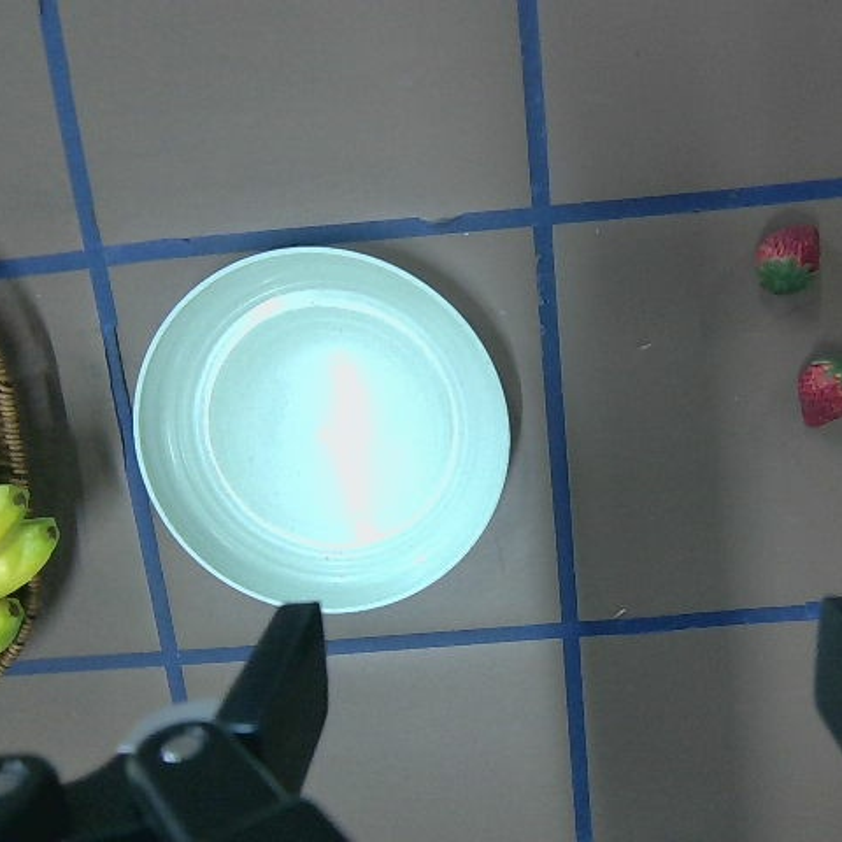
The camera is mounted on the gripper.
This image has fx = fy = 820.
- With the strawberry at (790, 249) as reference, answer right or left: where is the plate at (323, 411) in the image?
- left
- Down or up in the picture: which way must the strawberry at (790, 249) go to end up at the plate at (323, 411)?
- down
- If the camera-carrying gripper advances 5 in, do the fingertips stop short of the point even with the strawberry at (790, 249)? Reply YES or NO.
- YES
